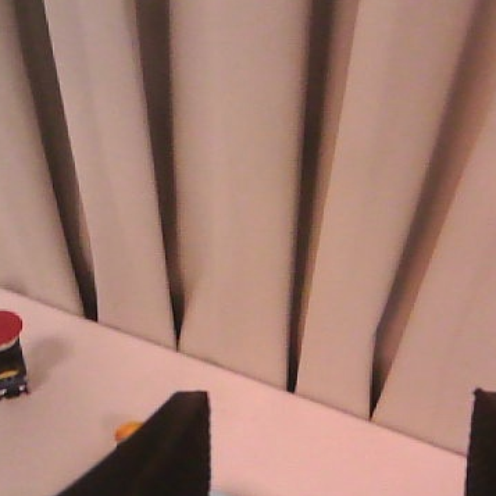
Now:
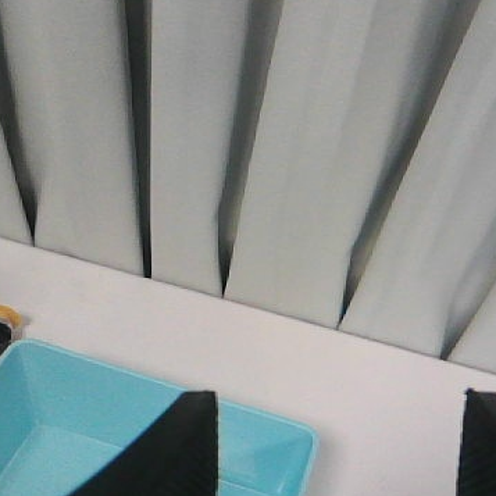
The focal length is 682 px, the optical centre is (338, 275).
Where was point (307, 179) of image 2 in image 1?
[493, 304]
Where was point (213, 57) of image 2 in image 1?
[399, 169]
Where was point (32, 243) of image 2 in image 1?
[176, 348]
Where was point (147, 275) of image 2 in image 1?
[291, 390]
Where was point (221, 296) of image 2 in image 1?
[369, 419]
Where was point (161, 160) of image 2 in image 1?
[326, 274]
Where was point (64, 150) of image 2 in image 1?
[223, 259]
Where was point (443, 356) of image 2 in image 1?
out of view
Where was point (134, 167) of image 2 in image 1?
[292, 278]
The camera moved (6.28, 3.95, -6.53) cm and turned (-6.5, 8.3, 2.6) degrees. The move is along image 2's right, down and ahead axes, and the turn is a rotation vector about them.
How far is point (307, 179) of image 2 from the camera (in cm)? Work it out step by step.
In image 1: (493, 304)
Lens distortion: small
With the camera's turn undone = (493, 304) rotated by (6.5, -8.3, -2.6) degrees = (391, 222)
Shift in x = 391 − 307 = 84 px
Pixels from centre = 391 − 338 = 53 px
Depth = (focal length × move right − pixels from centre × move ahead) ÷ shift = (682 × 6.28 − 53 × (-6.53)) ÷ 84 = (4282.96 − (-346.09)) ÷ 84 = 4629.05 ÷ 84 = 55.1 cm
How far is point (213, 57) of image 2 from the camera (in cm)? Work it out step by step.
In image 1: (399, 169)
Lens distortion: small
With the camera's turn undone = (399, 169) rotated by (6.5, -8.3, -2.6) degrees = (293, 88)
Shift in x = 293 − 213 = 80 px
Pixels from centre = 293 − 338 = -45 px
Depth = (focal length × move right − pixels from centre × move ahead) ÷ shift = (682 × 6.28 − (-45) × (-6.53)) ÷ 80 = (4282.96 − 293.85) ÷ 80 = 3989.11 ÷ 80 = 49.9 cm
